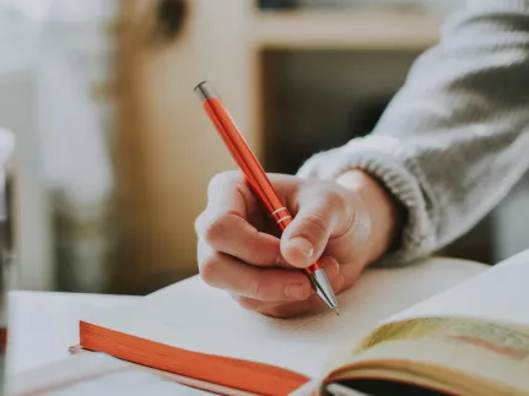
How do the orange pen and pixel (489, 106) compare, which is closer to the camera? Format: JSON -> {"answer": "orange pen"}
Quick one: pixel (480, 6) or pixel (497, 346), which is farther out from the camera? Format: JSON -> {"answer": "pixel (480, 6)"}
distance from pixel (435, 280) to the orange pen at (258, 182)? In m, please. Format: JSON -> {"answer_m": 0.109}
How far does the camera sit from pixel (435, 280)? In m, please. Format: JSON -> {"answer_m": 0.679}
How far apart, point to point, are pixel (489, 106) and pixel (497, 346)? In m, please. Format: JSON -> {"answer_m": 0.290}
